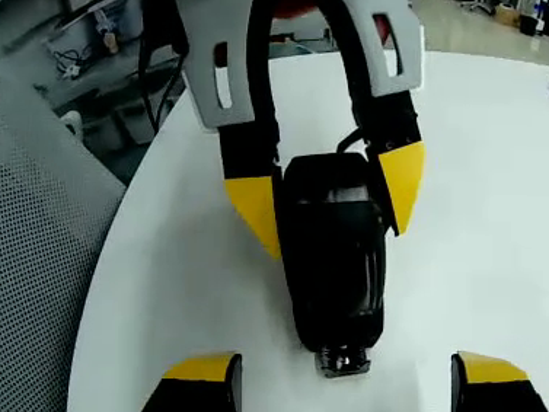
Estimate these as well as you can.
Q: Say the depth of the blade hook near column 342, row 361.
1. 29 cm
2. 128 cm
3. 61 cm
4. 14 cm
A: 4
Q: Range to the tape measure near column 332, row 255?
1. 12 cm
2. 6 cm
3. 24 cm
A: 1
Q: In terms of distance from the camera, does point column 98, row 268 exceed point column 380, row 230?
1. Yes
2. No
A: 1
Q: What's the camera's distance to point column 73, row 224?
1. 12 cm
2. 51 cm
3. 24 cm
4. 105 cm
A: 3
Q: Give the depth of point column 511, row 207 relative to the camera.
1. 19 cm
2. 12 cm
A: 1
